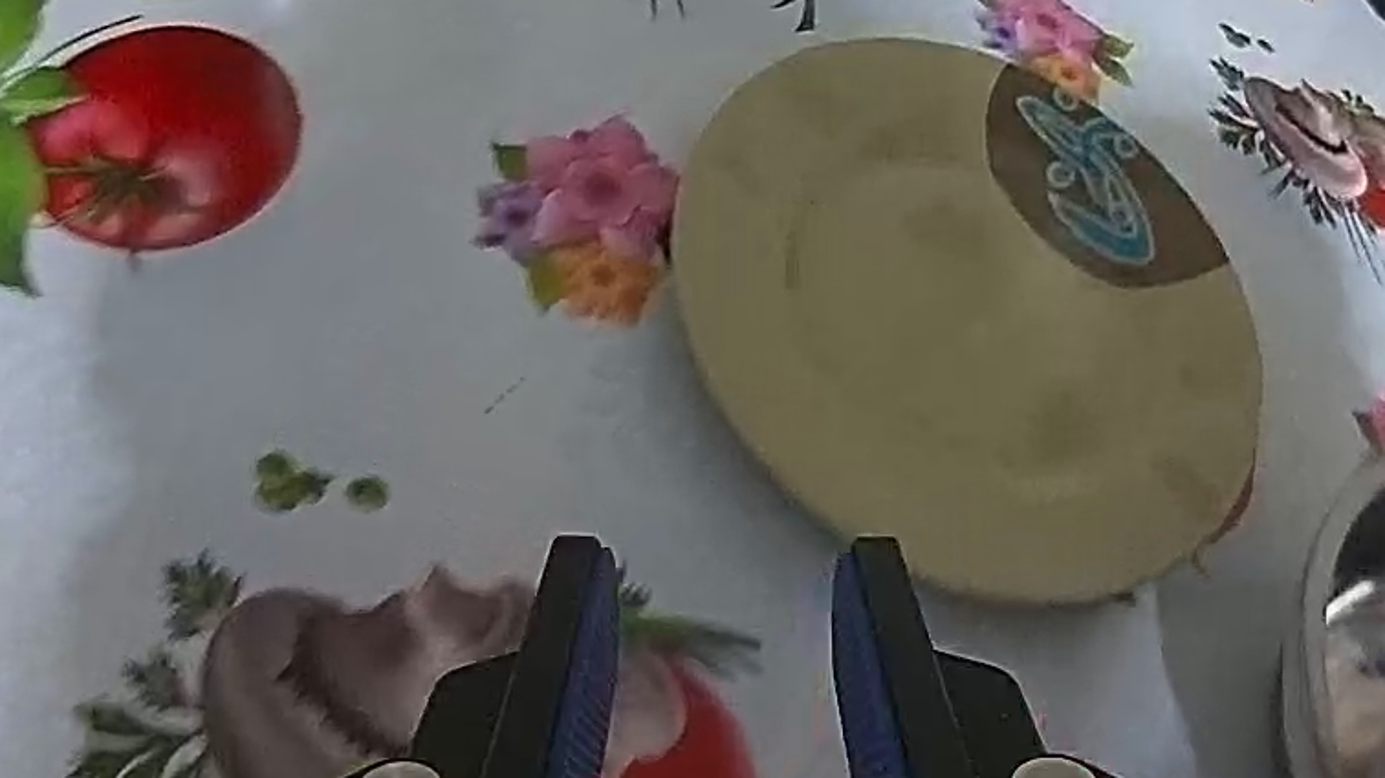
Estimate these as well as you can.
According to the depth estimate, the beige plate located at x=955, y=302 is 26.2 cm from the camera.
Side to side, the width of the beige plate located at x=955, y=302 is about 14.7 cm.
